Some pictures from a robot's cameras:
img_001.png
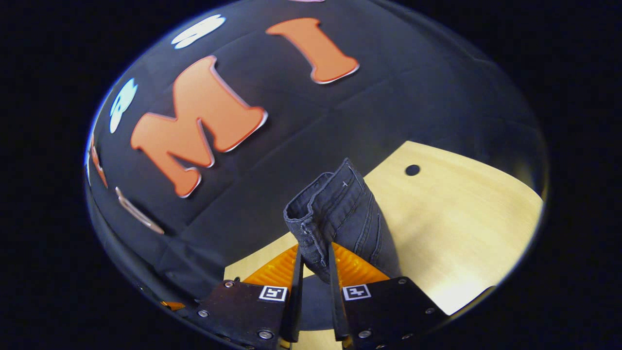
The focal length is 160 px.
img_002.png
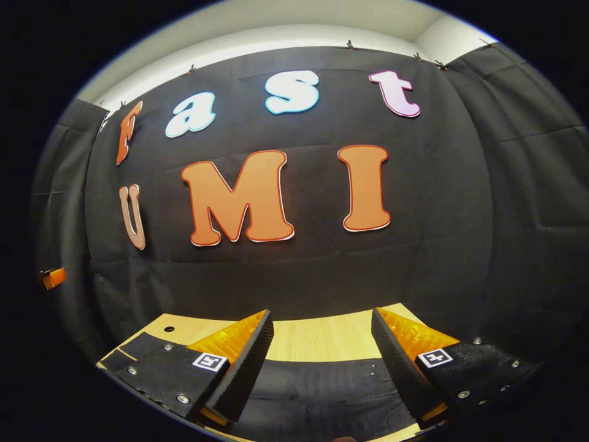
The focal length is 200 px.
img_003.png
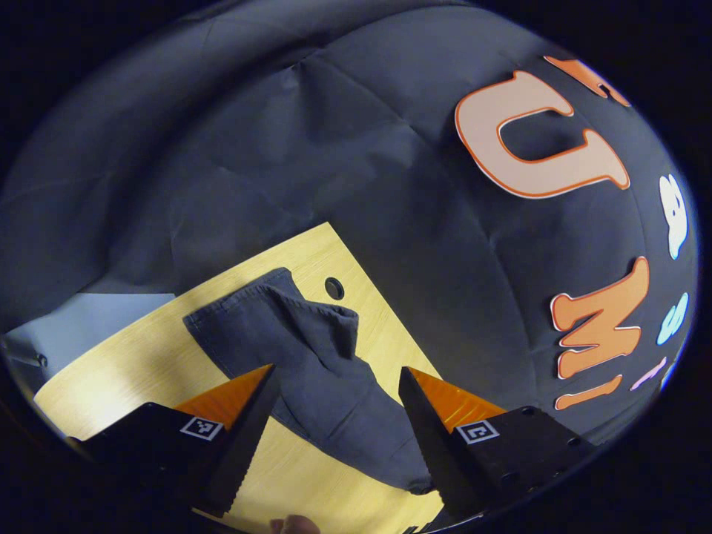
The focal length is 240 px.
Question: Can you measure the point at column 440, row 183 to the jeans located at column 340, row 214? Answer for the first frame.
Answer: 0.357 m

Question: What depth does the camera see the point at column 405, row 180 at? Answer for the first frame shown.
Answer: 0.416 m

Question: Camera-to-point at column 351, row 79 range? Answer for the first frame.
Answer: 0.369 m

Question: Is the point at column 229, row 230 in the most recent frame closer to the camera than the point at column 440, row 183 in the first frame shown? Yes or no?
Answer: no

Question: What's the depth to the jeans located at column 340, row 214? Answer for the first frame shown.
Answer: 0.155 m

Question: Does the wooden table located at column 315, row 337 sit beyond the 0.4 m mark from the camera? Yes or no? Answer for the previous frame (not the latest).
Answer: yes

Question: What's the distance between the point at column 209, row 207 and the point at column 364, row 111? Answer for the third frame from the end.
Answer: 0.604 m

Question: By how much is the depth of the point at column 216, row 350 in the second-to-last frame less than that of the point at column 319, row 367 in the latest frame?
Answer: 0.291 m

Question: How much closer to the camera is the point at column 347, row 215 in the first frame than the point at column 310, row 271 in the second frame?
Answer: 0.455 m

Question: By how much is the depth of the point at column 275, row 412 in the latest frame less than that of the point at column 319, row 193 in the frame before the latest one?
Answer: 0.301 m

